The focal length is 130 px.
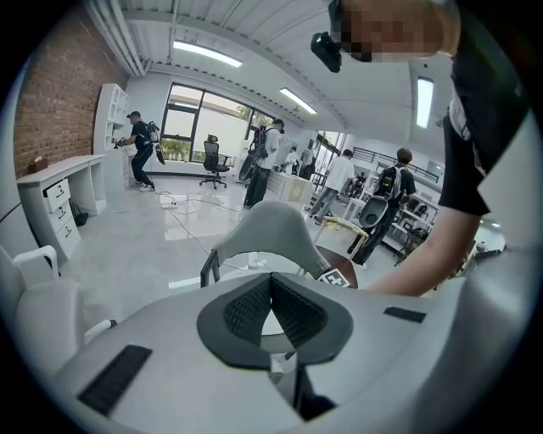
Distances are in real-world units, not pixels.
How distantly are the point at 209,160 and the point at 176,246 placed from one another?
2.111 m

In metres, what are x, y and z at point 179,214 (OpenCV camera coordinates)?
(-1.246, 0.013, 1.559)

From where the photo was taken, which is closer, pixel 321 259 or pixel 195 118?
pixel 321 259

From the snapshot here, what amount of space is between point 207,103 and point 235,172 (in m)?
2.149

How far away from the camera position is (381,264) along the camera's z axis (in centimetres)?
186.9

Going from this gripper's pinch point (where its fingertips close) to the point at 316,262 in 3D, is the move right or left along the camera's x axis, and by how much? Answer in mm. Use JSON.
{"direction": "right", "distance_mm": 201}

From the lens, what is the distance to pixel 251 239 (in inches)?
22.89

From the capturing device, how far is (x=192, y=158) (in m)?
3.137

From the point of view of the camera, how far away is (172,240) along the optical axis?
3.782ft

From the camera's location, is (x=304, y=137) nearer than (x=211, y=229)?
No

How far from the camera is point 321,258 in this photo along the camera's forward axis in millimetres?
536

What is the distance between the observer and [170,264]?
914mm

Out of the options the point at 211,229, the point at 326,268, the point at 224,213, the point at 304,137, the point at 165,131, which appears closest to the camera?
the point at 326,268

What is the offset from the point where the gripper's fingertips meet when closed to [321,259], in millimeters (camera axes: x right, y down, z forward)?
(225, 152, 421)

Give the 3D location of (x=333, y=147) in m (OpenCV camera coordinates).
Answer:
(2.759, -2.891, 4.904)

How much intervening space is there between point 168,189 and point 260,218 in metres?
2.503

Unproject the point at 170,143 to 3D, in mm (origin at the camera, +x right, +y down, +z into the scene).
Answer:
(-2600, -1841, 2598)

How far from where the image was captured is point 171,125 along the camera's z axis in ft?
7.894

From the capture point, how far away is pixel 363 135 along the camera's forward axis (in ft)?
9.647

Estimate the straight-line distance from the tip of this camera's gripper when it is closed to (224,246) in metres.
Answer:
0.410

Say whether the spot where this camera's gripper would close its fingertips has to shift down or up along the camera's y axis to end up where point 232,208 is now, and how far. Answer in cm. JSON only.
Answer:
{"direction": "up", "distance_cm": 13.9}

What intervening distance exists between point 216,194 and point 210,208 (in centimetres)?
66.5

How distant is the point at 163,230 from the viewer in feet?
4.004

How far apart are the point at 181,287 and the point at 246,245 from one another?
2.433 feet

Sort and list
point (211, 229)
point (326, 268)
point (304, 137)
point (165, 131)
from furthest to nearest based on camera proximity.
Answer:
point (304, 137) → point (165, 131) → point (211, 229) → point (326, 268)

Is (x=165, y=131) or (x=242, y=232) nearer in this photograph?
(x=242, y=232)

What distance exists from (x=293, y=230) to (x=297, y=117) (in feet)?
16.550
